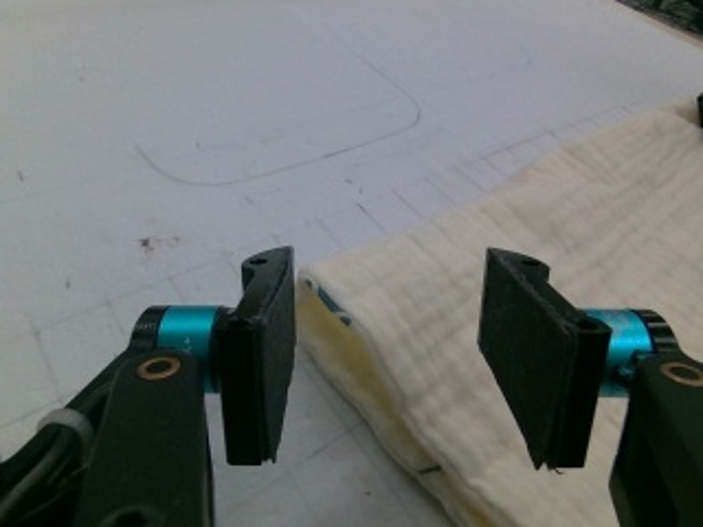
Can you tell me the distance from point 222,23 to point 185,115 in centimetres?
10.2

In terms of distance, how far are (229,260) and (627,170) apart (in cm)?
21.4

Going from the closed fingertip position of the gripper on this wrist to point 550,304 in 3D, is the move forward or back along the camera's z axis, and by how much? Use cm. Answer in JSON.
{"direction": "back", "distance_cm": 3.6}

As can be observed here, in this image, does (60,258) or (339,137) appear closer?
(60,258)

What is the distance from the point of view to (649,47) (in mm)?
397

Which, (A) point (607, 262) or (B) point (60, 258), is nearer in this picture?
(B) point (60, 258)

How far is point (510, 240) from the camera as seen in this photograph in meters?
0.194

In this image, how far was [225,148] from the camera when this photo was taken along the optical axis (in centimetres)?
20.3

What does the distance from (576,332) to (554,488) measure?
83mm

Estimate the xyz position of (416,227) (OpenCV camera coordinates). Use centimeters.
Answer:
(2.5, -1.4, 18.7)

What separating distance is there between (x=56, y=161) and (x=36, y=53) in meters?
0.086

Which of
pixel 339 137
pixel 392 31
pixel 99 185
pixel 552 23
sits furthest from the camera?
pixel 552 23

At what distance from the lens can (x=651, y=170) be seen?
259mm

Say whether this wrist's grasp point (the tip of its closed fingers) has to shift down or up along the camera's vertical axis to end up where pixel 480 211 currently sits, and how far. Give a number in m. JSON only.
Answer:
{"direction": "up", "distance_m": 0.029}

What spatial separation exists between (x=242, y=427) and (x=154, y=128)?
0.169m

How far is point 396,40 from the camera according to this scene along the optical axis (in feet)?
1.022

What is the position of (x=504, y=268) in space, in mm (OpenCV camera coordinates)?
(30, 1, 94)

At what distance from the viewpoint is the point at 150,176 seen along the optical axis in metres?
0.183

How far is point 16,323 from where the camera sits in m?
0.132

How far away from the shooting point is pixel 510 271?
0.300ft

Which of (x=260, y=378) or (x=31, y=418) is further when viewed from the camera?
(x=31, y=418)

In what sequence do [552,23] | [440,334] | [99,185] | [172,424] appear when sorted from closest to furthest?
[172,424]
[440,334]
[99,185]
[552,23]

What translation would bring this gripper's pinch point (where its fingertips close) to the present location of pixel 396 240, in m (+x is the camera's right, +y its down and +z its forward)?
(0.009, -0.016, 0.063)

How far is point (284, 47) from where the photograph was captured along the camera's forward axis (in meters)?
0.276

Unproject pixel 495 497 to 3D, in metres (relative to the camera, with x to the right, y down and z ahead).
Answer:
(0.037, 0.059, 0.121)

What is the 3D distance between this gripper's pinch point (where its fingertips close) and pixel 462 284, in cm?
6.1

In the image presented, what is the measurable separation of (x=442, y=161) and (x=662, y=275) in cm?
10.5
